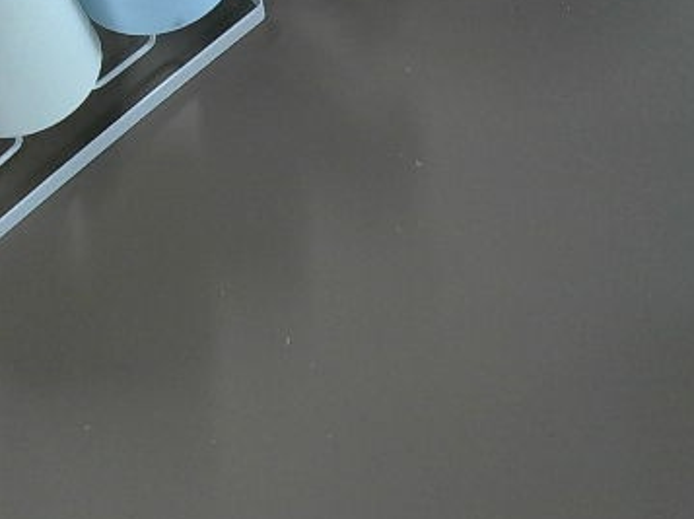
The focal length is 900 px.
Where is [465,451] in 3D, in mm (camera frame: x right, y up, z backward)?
(55, -89, -426)

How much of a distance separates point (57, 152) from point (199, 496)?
188 mm

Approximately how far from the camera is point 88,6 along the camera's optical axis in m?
0.381

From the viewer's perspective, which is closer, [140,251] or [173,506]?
[173,506]

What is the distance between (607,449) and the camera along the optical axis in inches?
16.77

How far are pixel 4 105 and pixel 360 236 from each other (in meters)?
0.180

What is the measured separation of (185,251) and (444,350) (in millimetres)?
136

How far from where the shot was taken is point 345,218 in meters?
0.453

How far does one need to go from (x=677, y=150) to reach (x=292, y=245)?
0.200 meters

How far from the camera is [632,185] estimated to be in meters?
0.456

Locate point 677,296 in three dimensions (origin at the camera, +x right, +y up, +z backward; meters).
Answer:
(0.158, -0.017, -0.443)

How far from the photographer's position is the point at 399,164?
1.509 feet

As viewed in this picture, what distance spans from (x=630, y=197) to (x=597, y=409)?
0.106m

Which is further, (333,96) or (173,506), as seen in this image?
(333,96)

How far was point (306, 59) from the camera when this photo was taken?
1.556ft

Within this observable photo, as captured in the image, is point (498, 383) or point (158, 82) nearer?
point (498, 383)

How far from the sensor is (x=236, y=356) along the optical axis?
1.434ft

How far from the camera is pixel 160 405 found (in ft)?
1.417

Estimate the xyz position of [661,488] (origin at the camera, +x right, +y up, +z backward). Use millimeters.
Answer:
(142, -103, -422)

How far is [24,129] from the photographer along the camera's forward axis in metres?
0.371

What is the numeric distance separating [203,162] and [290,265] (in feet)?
0.234
